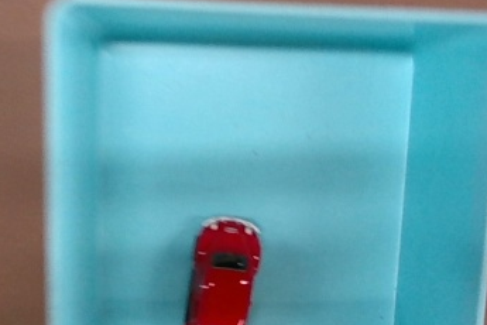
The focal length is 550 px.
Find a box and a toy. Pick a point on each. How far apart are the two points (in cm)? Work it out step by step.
Box: pixel (340, 127), depth: about 38.9 cm
Toy: pixel (227, 243), depth: about 37.0 cm
Offset in the image plane: about 11.3 cm
Depth offset = 38.9 - 37.0 = 1.9 cm
Straight-line distance = sqrt(offset in the image plane^2 + depth offset^2) = sqrt(11.3^2 + 1.9^2) = 11.5 cm
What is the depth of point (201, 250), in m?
0.37
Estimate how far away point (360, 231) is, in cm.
39.9
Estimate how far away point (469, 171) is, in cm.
32.2
